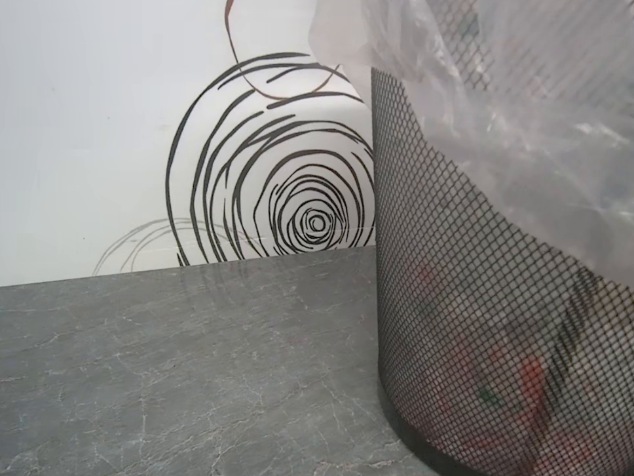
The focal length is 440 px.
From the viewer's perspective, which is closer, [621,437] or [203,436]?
[621,437]

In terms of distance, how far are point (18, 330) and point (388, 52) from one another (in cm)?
38.6

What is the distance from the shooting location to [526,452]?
0.205m

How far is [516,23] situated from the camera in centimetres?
12.8

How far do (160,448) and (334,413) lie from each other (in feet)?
0.370

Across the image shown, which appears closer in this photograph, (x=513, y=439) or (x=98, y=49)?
(x=513, y=439)

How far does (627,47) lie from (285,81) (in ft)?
1.319

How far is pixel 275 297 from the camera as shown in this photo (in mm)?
423

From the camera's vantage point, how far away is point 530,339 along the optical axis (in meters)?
0.180

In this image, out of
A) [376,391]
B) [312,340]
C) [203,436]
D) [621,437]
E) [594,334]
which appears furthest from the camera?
[312,340]

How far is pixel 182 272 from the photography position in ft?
1.554

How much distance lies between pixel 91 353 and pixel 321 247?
0.279 m

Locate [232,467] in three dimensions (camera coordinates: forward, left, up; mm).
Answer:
(257, 51, -131)

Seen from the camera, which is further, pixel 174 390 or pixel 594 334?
pixel 174 390

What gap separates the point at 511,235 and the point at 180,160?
1.309 ft

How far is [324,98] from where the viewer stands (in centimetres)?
49.9

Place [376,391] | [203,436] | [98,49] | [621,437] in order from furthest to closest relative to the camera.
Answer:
[98,49]
[376,391]
[203,436]
[621,437]

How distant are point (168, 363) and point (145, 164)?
0.719ft

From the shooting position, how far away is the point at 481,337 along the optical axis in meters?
0.193

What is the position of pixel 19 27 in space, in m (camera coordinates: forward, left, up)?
(0.423, 0.255, 0.166)

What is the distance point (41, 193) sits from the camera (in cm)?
46.8

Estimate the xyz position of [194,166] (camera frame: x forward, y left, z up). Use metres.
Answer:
(0.492, 0.129, 0.067)

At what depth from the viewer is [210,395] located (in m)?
0.312
